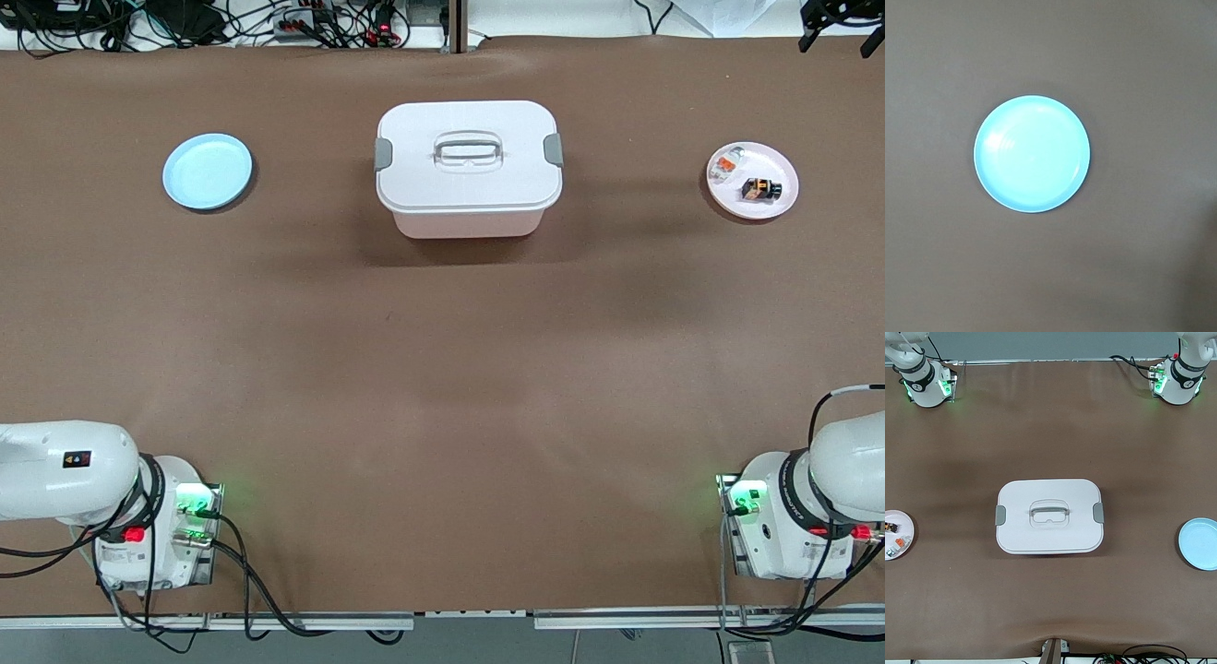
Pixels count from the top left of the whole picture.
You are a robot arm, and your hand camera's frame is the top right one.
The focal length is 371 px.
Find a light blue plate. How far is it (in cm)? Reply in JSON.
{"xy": [1033, 152], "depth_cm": 60.5}
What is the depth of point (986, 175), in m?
0.608
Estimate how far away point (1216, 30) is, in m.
0.580
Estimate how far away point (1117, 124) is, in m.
0.601
